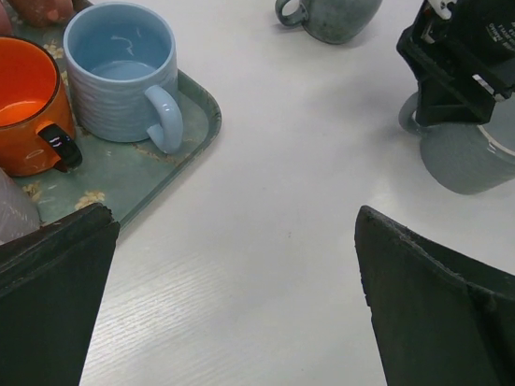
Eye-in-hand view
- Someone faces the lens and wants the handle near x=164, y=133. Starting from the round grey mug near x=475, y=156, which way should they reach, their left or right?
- right
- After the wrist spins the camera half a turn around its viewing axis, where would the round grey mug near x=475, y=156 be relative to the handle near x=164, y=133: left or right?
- left
